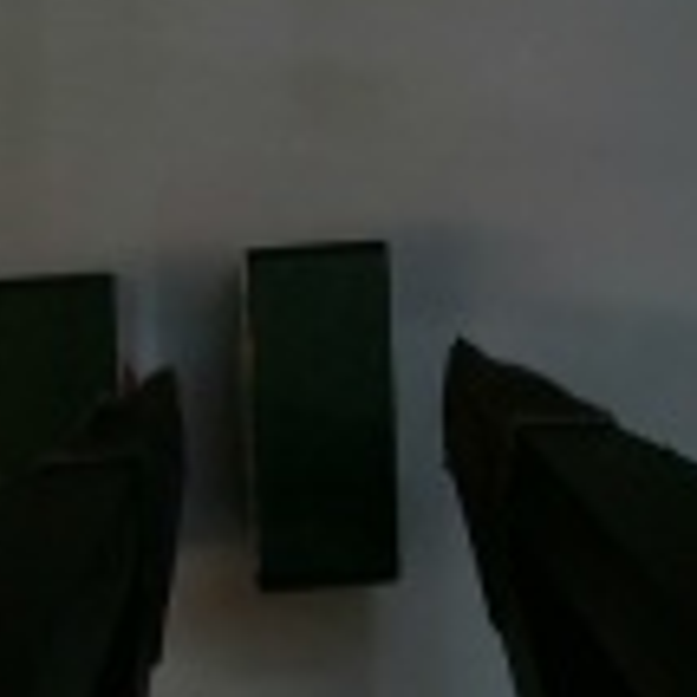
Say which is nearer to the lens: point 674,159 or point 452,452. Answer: point 452,452
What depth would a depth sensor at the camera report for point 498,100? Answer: 18.2 centimetres
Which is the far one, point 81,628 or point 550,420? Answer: point 550,420
